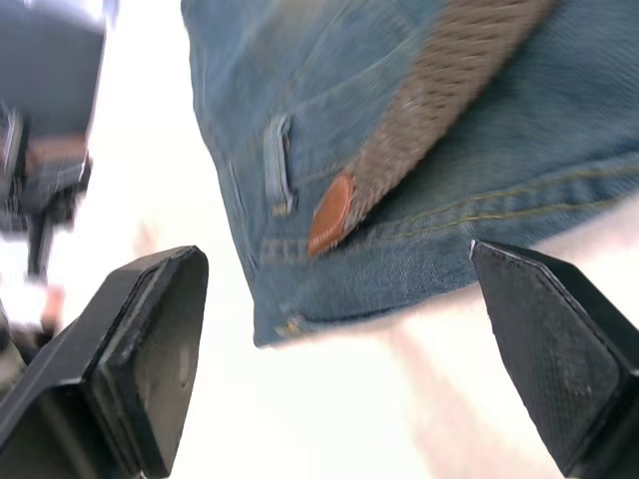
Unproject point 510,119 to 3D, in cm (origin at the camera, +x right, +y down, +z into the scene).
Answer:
(6.3, -3.8, 12.7)

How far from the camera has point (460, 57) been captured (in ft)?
0.42

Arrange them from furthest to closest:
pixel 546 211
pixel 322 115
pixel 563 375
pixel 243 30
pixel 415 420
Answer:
pixel 243 30
pixel 322 115
pixel 415 420
pixel 546 211
pixel 563 375

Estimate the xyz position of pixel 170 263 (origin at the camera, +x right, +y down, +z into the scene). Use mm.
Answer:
(-29, 6, 77)

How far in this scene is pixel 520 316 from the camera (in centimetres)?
7.9

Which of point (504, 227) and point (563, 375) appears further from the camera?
point (504, 227)

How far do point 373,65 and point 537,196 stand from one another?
0.11 m

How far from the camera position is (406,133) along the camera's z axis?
5.72 inches

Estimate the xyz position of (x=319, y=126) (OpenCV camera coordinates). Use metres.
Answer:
(0.001, -0.059, 0.213)

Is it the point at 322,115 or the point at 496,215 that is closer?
the point at 496,215

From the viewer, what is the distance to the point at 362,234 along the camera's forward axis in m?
0.17

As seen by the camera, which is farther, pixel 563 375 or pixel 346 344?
pixel 346 344

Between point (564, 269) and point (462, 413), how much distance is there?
0.300 ft

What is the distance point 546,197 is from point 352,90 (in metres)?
0.11

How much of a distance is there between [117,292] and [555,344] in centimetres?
7.7

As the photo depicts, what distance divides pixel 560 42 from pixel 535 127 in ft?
0.08

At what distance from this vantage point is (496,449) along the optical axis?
13.0 centimetres

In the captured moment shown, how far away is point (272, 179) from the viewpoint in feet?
0.77

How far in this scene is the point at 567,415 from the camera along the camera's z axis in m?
0.07

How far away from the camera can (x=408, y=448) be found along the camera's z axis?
15.7cm

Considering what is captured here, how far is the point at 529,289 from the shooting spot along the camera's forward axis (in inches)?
2.95

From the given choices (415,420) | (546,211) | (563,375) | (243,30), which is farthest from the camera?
(243,30)

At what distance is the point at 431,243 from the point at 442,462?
0.08 meters
